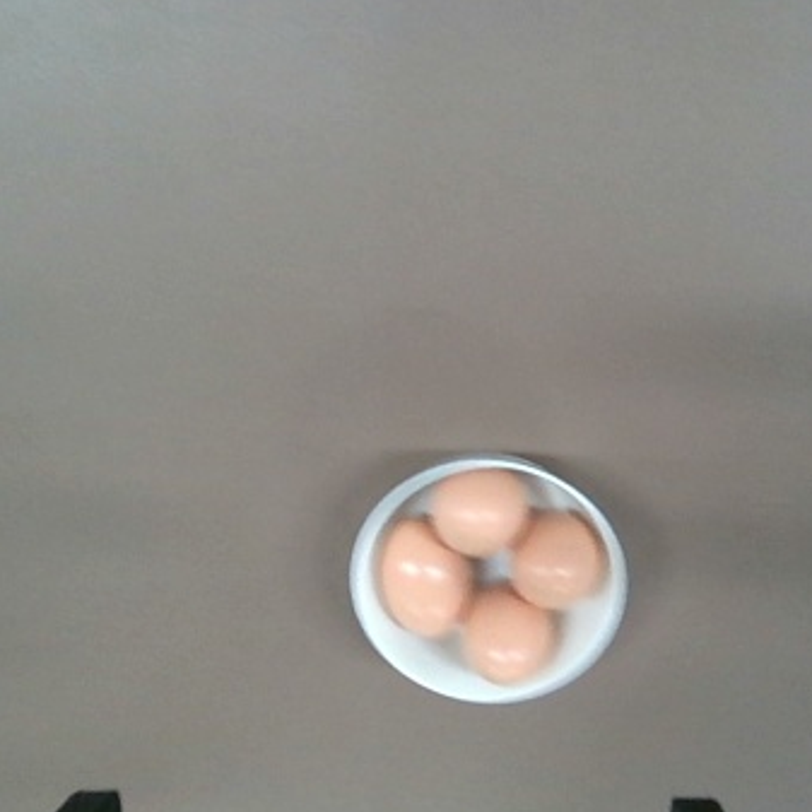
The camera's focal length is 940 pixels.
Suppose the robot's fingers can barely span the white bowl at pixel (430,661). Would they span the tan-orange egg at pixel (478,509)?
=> yes
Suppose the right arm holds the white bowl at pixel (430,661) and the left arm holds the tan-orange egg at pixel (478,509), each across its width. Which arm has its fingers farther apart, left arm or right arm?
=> right arm
